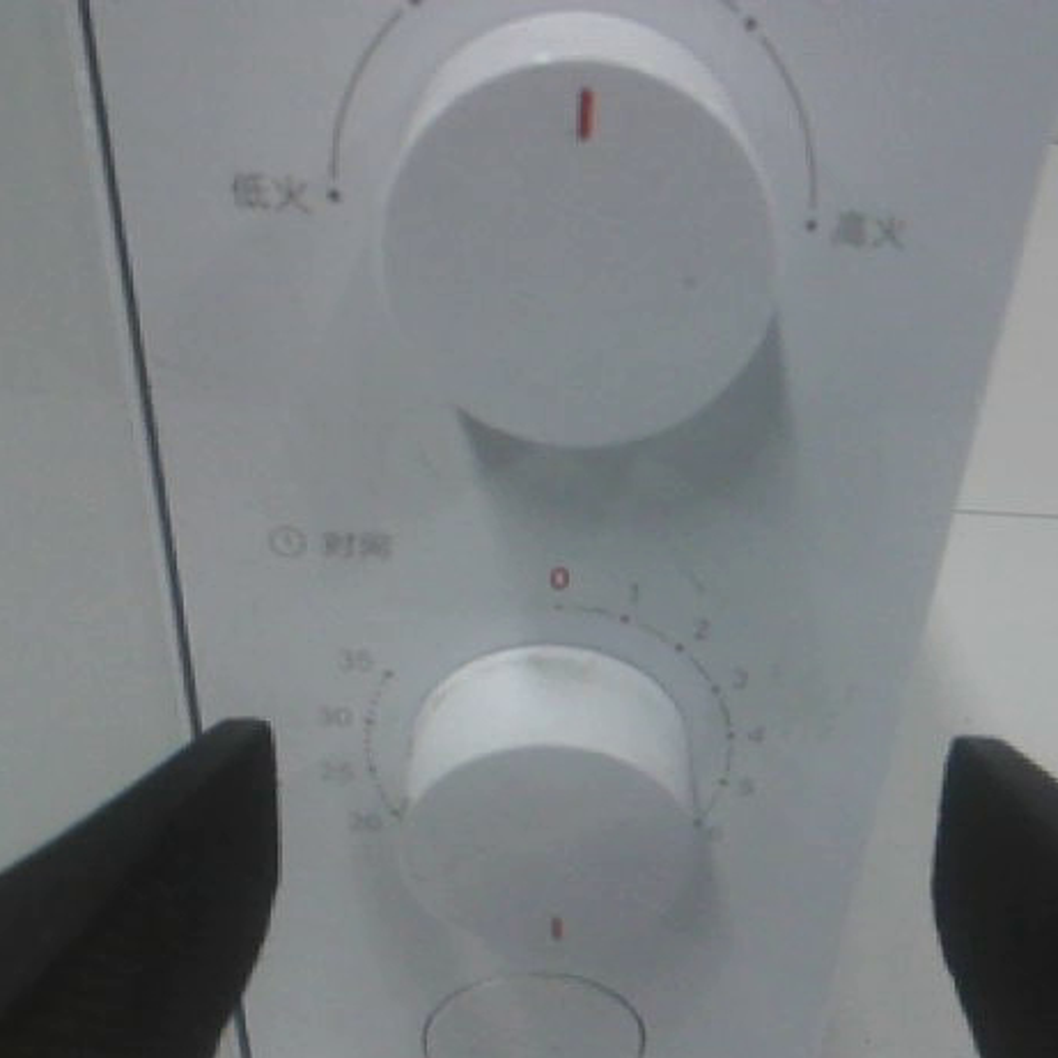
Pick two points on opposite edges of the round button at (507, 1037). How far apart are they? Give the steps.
Actual size ≈ 3.4 cm
Opposite edges: (423, 1037), (643, 1037)
Size in pixels = 643 − 423 = 220 px
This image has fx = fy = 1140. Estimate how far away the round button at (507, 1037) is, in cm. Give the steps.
Depth = focal length × actual size ÷ size in pixels = 1140 × 3.4 ÷ 220 = 17.6 cm
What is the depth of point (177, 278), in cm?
11.8
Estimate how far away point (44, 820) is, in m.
0.155
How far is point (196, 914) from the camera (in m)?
0.095
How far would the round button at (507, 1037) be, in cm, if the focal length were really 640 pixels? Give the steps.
Depth = focal length × actual size ÷ size in pixels = 640 × 3.4 ÷ 220 = 9.9 cm
